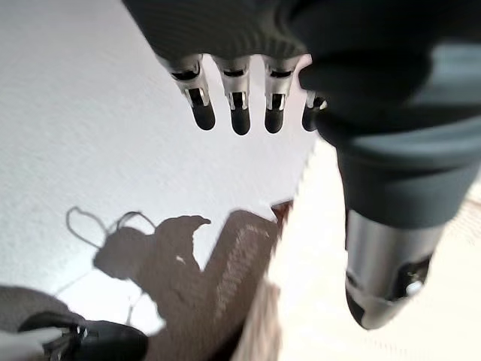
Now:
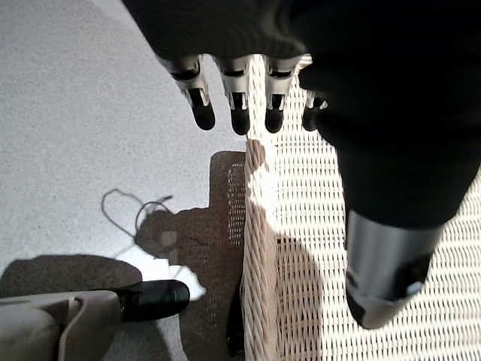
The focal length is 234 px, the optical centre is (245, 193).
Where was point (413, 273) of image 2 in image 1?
on the gripper
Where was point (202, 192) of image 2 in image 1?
[206, 243]
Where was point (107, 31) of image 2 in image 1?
hidden
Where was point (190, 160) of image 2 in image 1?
[208, 207]
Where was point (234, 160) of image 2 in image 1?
[251, 223]
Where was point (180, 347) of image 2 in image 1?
out of view
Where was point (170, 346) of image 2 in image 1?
out of view
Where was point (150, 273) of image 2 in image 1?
[116, 311]
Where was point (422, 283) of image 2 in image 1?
on the gripper
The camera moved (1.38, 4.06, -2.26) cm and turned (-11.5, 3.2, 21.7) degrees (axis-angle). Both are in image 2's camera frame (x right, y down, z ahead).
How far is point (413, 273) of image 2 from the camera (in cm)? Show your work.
Same point in image 1: it moves with the camera, so can't triangulate
Depth ≈ 7.0 cm
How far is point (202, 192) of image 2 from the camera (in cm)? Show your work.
Same point in image 1: (206, 243)
Lens distortion: small
With the camera's turn undone = (206, 243) rotated by (11.5, -3.2, -21.7) degrees = (206, 210)
Parallax in y = 210 − 192 = 18 px
Pixels from centre = 210 − 193 = 17 px
Depth = (focal length × move down − pixels from centre × move ahead) ÷ parallax = (234 × 4.06 − 17 × (-2.26)) ÷ 18 = (950.04 − (-38.42)) ÷ 18 = 988.46 ÷ 18 = 54.9 cm
